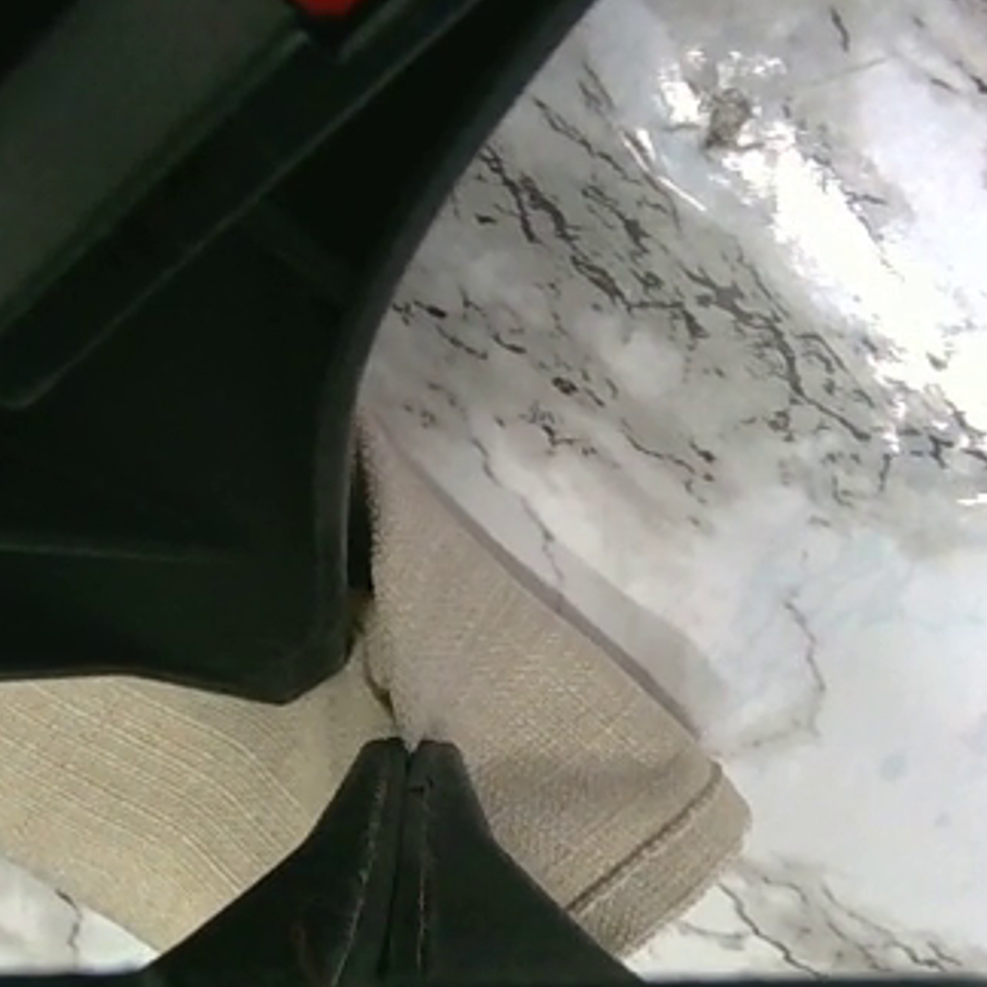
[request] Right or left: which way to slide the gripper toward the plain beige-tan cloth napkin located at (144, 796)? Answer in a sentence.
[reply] With the gripper as reference, the plain beige-tan cloth napkin located at (144, 796) sits to the left.
